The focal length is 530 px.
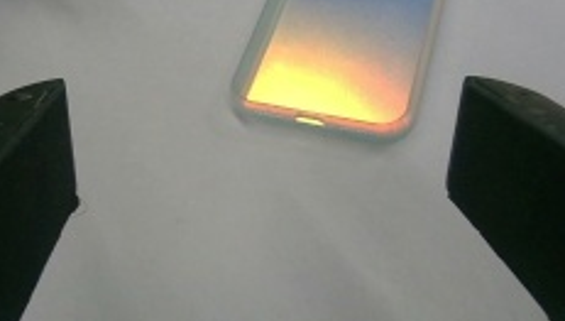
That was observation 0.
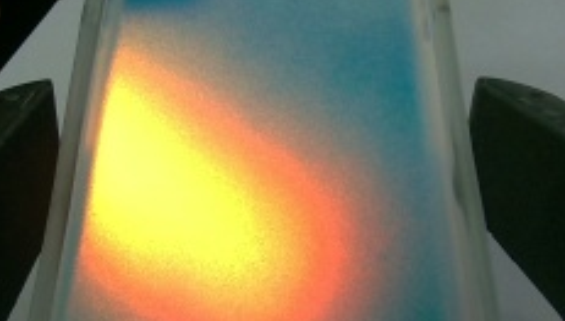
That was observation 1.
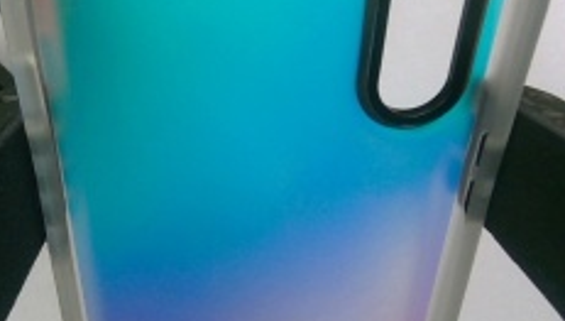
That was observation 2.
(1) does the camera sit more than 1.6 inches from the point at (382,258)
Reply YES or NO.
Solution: YES
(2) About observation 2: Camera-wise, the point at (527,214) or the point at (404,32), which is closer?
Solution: point at (527,214)
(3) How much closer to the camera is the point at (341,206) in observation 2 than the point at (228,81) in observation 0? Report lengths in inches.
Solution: 5.8
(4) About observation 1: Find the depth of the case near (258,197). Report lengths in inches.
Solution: 3.3
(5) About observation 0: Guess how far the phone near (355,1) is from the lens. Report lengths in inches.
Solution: 9.4
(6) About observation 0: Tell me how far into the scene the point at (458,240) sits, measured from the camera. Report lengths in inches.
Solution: 7.2
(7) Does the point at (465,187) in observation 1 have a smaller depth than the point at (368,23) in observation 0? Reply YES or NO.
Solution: YES
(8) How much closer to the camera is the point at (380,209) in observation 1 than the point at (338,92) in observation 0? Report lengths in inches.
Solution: 5.2
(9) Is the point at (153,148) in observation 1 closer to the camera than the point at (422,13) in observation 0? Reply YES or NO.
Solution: YES
